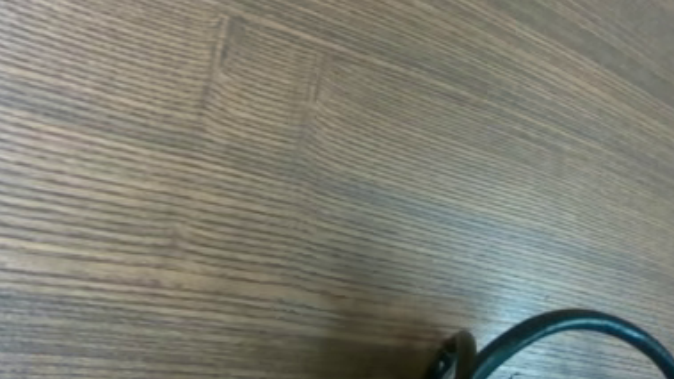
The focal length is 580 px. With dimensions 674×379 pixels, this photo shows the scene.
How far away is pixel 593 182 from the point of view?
0.932ft

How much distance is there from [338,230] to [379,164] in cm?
3.1

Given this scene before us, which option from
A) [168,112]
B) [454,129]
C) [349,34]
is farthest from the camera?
[454,129]

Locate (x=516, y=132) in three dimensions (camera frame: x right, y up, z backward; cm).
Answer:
(8.2, 2.6, -26.0)

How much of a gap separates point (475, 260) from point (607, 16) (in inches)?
6.02

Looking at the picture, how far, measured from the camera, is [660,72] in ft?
1.031

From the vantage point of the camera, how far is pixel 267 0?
0.207m

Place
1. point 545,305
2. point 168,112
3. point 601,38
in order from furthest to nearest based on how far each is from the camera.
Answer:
point 601,38, point 545,305, point 168,112

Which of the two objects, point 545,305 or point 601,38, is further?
point 601,38

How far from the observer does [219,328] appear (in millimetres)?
193

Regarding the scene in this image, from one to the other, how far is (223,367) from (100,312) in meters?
0.043

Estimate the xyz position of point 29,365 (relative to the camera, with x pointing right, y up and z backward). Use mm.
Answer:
(-87, -50, -167)

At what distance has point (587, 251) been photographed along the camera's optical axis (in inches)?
11.01

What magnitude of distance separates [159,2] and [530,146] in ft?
0.554

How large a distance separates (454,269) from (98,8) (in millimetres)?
161

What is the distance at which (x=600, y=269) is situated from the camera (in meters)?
0.284

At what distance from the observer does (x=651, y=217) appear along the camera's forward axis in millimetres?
306

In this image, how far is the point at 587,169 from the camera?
282 millimetres

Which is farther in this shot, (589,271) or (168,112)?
(589,271)

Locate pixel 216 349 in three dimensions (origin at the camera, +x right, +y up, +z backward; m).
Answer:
(-0.040, -0.053, -0.192)

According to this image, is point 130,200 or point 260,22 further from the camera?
point 260,22

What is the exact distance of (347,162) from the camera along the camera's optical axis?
0.717ft

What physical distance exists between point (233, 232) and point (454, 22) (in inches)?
5.12
